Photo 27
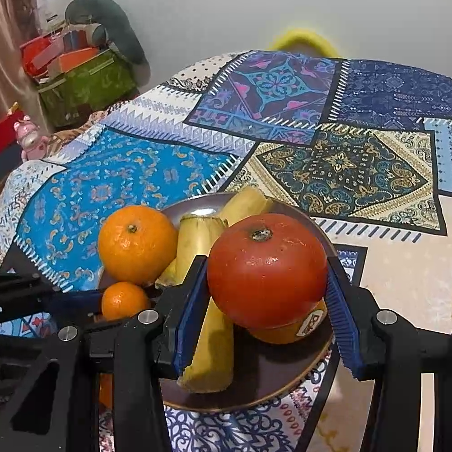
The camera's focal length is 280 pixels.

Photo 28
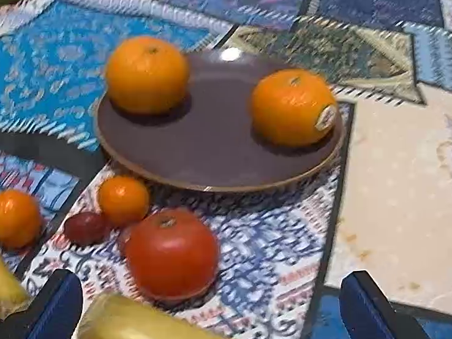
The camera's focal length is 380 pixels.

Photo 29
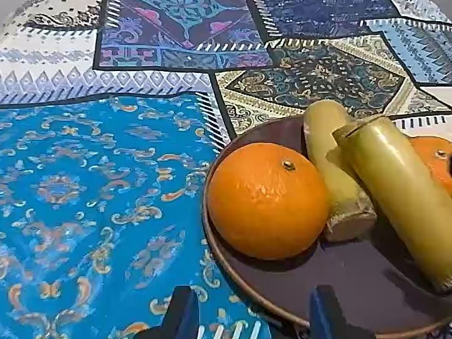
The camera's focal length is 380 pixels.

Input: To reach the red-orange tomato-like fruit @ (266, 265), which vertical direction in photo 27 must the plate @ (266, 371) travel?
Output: Up
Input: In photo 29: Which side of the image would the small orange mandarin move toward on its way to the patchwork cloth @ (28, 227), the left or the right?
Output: Left
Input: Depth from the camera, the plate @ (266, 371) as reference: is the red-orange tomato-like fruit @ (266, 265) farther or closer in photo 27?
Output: Closer
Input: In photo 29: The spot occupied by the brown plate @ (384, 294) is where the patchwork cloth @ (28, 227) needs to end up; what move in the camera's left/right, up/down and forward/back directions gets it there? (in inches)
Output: Right: 8.6in, down: 1.5in and back: 0.0in
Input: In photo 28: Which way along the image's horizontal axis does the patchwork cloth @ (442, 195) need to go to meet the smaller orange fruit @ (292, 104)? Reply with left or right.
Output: Left
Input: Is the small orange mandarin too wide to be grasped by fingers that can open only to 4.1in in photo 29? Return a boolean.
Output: False
